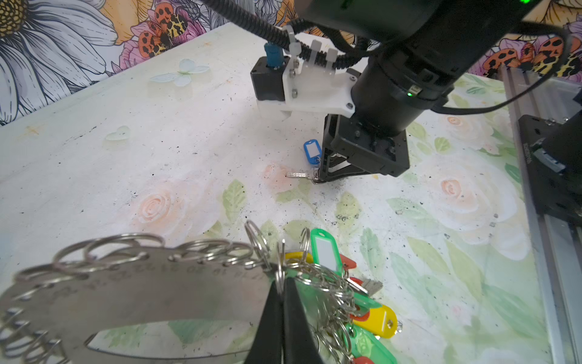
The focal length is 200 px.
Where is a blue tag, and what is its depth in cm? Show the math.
Position in the image: (312, 147)
Edges: (309, 140), (317, 164)
Apparent span = sqrt((317 - 309)^2 + (164 - 140)^2) = 25 px
Real span ≈ 3.6 cm
Distance from the camera = focal length * real span / apparent span = 200 * 3.6 / 25 = 28.8 cm
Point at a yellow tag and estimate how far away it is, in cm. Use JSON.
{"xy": [380, 324], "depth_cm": 16.0}
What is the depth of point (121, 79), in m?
0.414
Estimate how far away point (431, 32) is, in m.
0.118
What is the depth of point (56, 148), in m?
0.296
